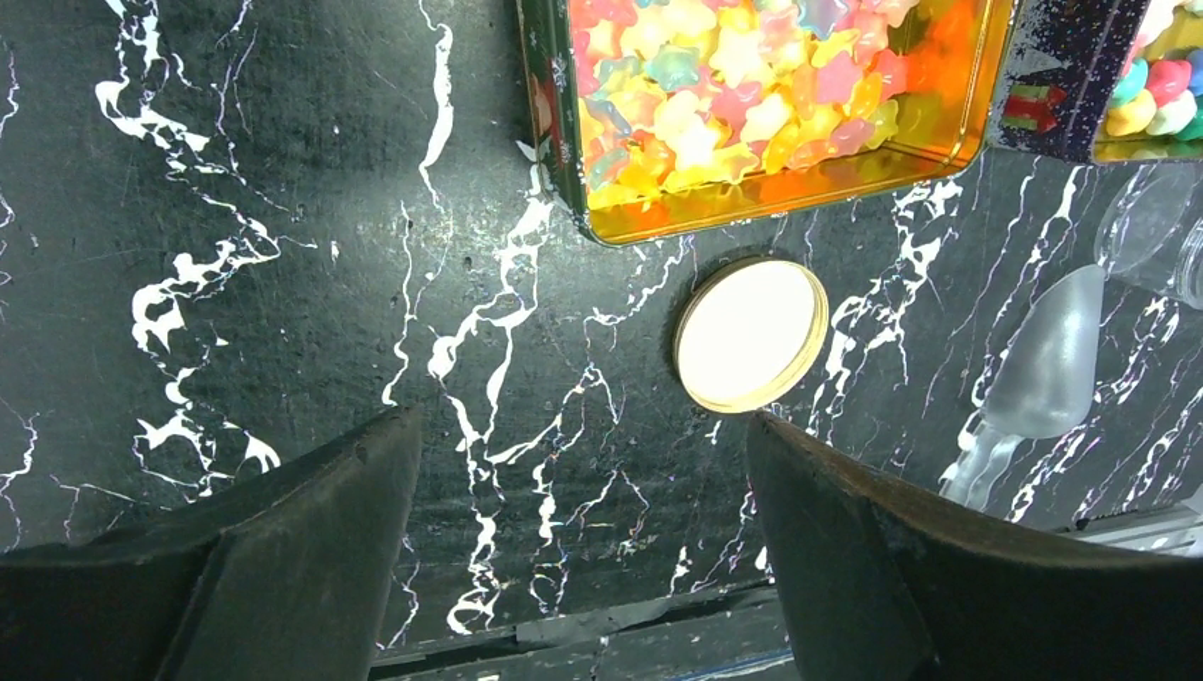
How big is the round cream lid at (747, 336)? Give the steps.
True span ~ 8.6 cm
Edges: (699, 401), (800, 266)
Span in the image = sqrt((800 - 699)**2 + (401 - 266)**2) = 169 px
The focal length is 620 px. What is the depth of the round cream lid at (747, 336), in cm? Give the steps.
Depth = focal length * true span / span in the image = 620 * 8.6 / 169 = 31.6 cm
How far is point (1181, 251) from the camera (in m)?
0.411
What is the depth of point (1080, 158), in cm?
26.6
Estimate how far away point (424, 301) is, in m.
0.253
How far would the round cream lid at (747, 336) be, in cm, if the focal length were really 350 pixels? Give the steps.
Depth = focal length * true span / span in the image = 350 * 8.6 / 169 = 17.8 cm
